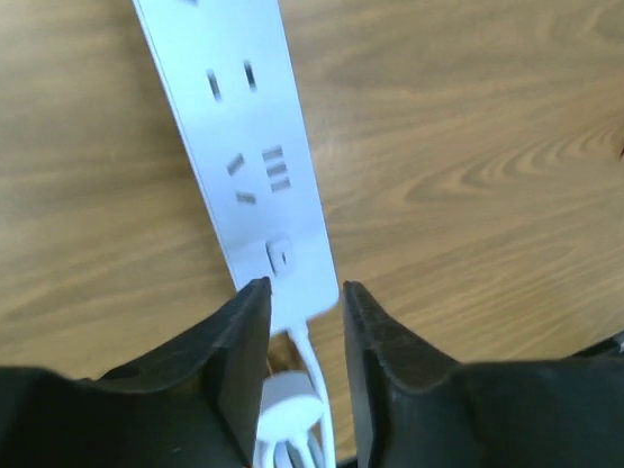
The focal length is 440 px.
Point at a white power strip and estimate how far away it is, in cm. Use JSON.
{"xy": [209, 17], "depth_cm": 13.6}
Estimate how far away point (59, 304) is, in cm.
18.2
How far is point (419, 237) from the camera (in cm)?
24.7
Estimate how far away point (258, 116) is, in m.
0.15
